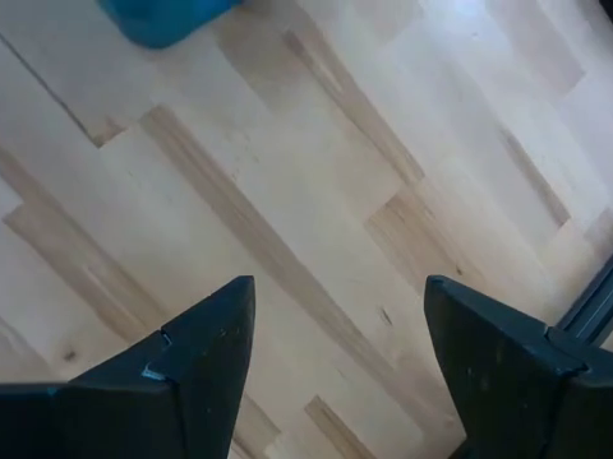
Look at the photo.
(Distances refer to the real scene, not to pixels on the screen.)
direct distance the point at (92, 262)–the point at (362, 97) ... 184 mm.
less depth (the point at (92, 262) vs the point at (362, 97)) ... The point at (92, 262).
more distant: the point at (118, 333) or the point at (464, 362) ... The point at (118, 333).
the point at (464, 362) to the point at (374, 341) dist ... 177 mm.
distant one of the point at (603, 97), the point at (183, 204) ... The point at (603, 97).
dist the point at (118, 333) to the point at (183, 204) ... 75 mm.
